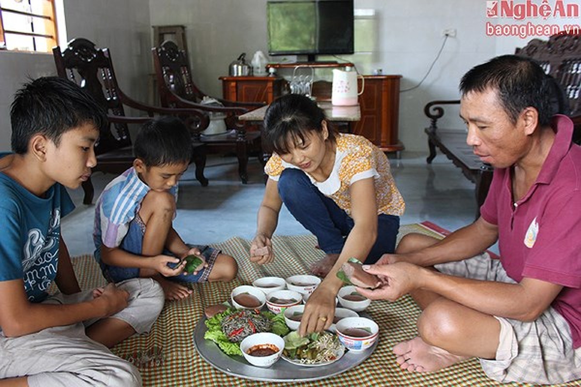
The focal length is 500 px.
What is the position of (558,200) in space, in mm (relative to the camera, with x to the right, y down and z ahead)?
(613, 15, 1145)

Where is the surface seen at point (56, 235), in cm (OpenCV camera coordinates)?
(-66, 12, 140)

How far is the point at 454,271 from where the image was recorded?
1627 mm

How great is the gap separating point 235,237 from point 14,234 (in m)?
1.53

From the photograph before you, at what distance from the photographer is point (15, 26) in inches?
134

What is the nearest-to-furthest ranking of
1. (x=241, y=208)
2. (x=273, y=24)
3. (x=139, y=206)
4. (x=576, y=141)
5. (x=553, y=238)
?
(x=553, y=238) < (x=139, y=206) < (x=576, y=141) < (x=241, y=208) < (x=273, y=24)

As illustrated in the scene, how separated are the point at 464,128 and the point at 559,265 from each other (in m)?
4.40

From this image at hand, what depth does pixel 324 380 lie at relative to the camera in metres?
1.36

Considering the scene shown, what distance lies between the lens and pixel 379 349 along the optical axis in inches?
59.5

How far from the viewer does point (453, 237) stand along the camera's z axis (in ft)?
5.31

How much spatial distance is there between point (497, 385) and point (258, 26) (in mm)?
4615

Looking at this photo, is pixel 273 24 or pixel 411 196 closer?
pixel 411 196

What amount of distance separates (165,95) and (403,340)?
326 centimetres

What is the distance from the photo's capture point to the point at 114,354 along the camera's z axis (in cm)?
151

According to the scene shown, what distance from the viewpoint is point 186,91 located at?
4574 millimetres

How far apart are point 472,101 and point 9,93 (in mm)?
3065

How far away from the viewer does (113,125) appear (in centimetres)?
412

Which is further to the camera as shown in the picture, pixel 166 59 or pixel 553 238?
pixel 166 59

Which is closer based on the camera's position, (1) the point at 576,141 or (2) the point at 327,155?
(2) the point at 327,155

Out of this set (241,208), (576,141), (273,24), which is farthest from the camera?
(273,24)

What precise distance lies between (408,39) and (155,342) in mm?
4499

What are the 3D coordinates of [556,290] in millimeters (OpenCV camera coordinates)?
(610, 224, 1146)

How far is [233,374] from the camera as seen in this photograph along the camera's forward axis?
4.26 ft
